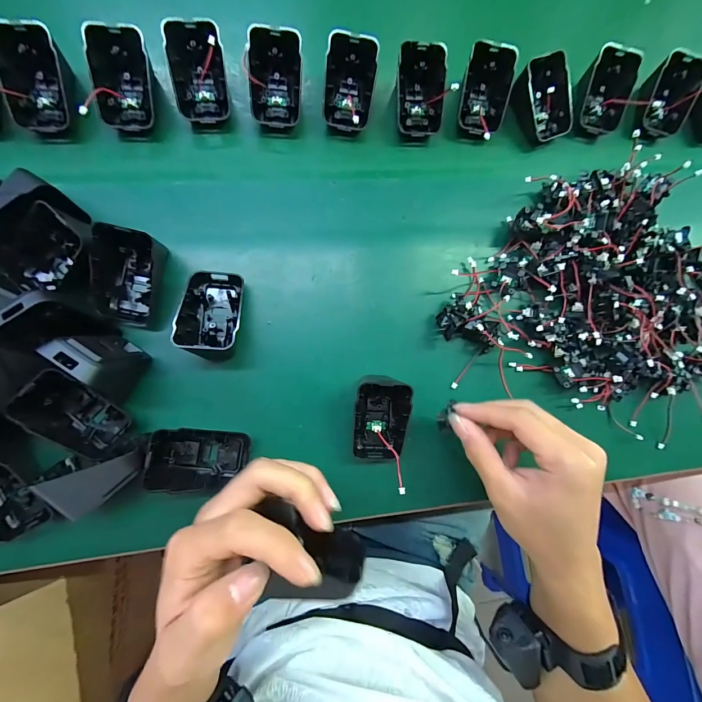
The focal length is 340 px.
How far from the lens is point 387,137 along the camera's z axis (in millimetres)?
328

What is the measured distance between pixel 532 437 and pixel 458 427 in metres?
0.050

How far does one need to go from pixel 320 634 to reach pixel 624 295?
397 mm

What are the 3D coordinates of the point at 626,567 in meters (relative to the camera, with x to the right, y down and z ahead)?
(0.464, 0.365, 0.567)

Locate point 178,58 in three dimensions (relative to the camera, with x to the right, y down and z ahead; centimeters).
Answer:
(-14.1, -23.9, 27.5)

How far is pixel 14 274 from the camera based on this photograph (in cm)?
25.2

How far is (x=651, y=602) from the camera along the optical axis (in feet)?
1.744

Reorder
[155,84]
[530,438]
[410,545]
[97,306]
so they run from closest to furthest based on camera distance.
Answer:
1. [530,438]
2. [97,306]
3. [155,84]
4. [410,545]

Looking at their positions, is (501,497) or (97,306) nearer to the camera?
(501,497)

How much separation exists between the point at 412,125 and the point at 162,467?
0.363 meters

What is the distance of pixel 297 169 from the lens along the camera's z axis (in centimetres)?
31.0

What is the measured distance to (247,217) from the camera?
0.291m

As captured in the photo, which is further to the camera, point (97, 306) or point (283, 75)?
point (283, 75)

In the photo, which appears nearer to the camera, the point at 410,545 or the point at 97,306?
the point at 97,306

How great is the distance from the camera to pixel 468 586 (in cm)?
43.9

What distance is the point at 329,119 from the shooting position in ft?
1.023

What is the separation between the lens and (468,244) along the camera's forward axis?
1.042ft

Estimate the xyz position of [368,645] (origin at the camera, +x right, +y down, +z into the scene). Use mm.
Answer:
(15, 260, 297)

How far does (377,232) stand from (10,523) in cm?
36.1

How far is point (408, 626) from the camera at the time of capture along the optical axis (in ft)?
1.098

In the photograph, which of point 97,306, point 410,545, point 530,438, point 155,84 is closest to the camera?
point 530,438

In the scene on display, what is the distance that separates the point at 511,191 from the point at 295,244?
0.216 m

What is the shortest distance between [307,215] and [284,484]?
0.222 metres
